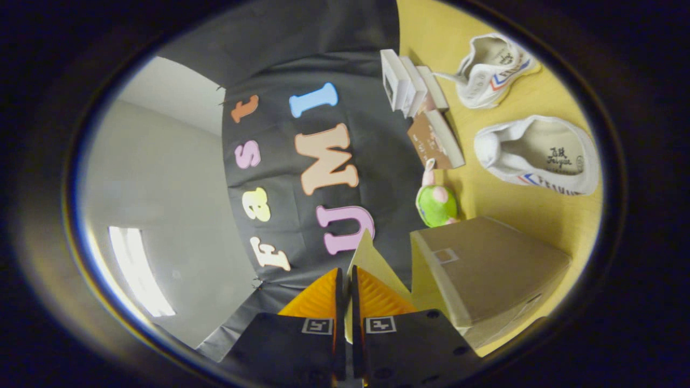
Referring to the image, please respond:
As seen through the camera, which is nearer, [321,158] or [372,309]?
[372,309]

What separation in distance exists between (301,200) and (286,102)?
27.66 inches

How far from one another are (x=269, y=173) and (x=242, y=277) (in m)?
1.198

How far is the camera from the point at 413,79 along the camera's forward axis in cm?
33.3

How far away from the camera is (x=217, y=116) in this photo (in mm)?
1160

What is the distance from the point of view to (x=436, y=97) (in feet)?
1.077

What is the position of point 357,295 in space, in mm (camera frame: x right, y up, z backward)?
(6, -71, -100)

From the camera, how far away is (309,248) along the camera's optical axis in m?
1.056

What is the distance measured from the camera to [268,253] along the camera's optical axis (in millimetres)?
1146

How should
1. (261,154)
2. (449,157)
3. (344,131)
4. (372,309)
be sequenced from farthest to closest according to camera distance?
(261,154)
(344,131)
(449,157)
(372,309)

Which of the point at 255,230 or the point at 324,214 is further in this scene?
the point at 255,230

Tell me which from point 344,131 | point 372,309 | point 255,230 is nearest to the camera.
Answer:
point 372,309

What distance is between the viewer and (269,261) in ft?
3.815

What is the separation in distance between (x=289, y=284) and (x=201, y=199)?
116.0cm

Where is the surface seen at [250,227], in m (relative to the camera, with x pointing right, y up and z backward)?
(-0.710, -0.226, -1.129)

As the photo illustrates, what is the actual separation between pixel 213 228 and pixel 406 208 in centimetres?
159.7

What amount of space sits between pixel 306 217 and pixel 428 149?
30.62 inches

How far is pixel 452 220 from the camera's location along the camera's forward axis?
389 mm

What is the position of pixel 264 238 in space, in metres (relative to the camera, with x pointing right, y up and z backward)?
(-0.586, -0.305, -1.119)

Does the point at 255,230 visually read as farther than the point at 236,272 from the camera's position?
No

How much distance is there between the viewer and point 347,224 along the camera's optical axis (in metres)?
0.972

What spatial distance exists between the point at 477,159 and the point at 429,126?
153 millimetres

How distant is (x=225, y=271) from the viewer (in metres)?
1.179
